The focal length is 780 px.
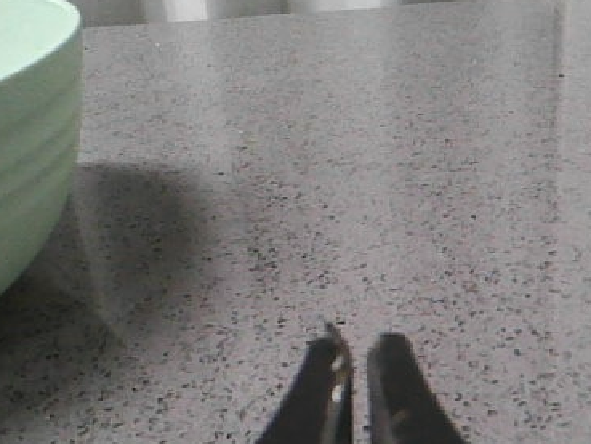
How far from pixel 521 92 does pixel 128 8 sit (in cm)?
38.4

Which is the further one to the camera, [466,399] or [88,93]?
[88,93]

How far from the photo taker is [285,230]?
0.32m

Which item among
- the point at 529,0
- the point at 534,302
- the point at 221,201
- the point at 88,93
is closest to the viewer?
the point at 534,302

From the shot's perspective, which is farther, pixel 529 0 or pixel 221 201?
pixel 529 0

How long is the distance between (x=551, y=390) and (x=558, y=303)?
0.141 feet

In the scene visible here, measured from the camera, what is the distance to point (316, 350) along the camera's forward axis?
109 millimetres

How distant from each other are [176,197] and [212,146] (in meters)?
0.06

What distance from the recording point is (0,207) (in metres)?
0.23

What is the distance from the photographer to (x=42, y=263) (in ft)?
1.05

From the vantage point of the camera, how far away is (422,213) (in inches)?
12.64

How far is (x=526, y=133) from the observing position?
380 millimetres

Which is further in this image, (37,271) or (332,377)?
(37,271)

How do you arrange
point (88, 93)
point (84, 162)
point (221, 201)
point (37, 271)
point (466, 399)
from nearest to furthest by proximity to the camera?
1. point (466, 399)
2. point (37, 271)
3. point (221, 201)
4. point (84, 162)
5. point (88, 93)

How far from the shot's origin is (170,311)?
0.28 meters

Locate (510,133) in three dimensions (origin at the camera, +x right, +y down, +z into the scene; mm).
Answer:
(107, -44, 383)

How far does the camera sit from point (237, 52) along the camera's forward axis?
55.9 cm

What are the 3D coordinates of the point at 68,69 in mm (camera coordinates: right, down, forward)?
(-70, -47, 247)

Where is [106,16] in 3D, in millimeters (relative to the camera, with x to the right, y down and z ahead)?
(-162, -176, 678)

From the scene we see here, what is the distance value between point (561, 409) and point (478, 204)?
123 mm

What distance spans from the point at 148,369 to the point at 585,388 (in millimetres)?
132

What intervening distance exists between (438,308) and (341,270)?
43 millimetres

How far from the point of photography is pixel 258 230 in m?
0.33
